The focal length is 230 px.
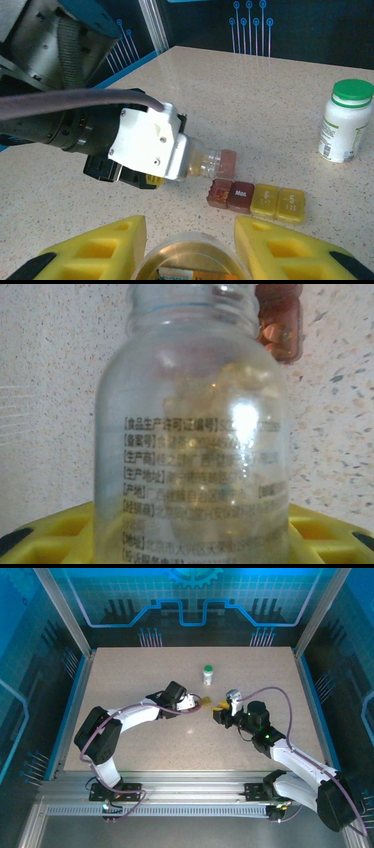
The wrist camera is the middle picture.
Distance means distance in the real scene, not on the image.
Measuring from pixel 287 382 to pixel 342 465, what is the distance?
0.05 meters

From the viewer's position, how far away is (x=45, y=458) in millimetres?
290

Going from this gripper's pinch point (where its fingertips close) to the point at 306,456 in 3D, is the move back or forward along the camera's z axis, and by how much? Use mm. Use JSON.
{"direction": "forward", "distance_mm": 30}

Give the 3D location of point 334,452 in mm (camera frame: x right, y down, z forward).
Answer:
(75, 15, 115)

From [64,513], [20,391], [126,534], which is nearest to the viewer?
[126,534]

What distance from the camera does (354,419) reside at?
0.11 metres

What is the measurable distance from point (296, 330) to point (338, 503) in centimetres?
9.0

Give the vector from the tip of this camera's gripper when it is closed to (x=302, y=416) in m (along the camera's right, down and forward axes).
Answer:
(0.060, -0.038, 0.028)

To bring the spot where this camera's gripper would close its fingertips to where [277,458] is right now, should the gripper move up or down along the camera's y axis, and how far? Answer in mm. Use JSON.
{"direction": "up", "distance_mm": 26}

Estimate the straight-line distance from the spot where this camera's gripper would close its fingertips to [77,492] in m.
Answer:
0.21

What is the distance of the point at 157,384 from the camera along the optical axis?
5.1 cm

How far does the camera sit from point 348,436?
4.35 inches

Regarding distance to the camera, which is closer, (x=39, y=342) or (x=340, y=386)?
(x=340, y=386)

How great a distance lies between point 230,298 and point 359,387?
0.09 meters

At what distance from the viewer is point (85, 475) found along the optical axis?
245mm

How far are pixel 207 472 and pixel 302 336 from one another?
10.2cm

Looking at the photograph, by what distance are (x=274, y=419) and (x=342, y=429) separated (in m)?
0.08

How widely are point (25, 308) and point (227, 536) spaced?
32.6 centimetres

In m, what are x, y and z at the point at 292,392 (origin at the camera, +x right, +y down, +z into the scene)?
(0.057, -0.017, 0.122)

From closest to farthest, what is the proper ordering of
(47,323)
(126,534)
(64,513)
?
1. (126,534)
2. (64,513)
3. (47,323)

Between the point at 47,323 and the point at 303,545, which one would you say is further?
the point at 47,323

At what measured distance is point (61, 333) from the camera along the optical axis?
8.96 inches

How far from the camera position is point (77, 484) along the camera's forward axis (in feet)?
0.84

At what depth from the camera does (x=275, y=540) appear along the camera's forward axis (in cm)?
5.5

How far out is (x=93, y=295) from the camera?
0.636 ft

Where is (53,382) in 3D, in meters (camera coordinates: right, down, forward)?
(-0.148, -0.047, 0.250)

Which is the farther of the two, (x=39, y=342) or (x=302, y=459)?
(x=39, y=342)
